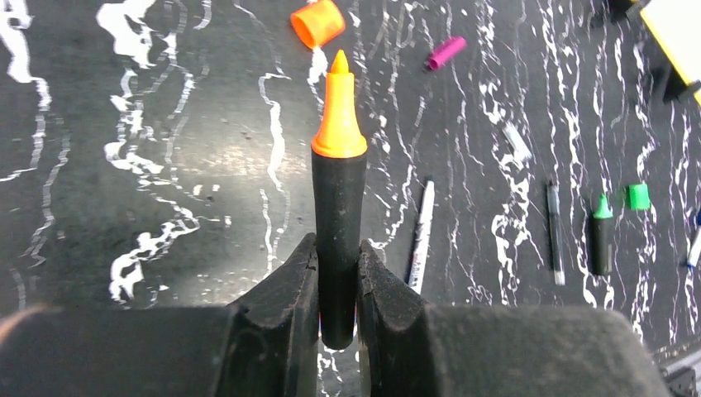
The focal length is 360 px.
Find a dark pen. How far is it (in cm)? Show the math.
Pixel: (553, 202)
Edge pixels: (551, 180), (559, 284)
Span in pixels = √((559 - 551)² + (284 - 180)²) = 104 px
Physical span ≈ 11.6 cm
Distance = focal length · physical span / span in pixels = 360 · 11.6 / 104 = 40.2 cm
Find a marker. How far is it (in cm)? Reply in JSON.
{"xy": [339, 144], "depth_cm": 9.7}
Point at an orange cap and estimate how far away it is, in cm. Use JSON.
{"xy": [317, 18], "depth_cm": 25.6}
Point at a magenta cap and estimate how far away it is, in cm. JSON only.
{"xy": [454, 45], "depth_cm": 31.8}
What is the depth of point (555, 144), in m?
0.399
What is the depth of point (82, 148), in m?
0.204
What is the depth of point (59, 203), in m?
0.200
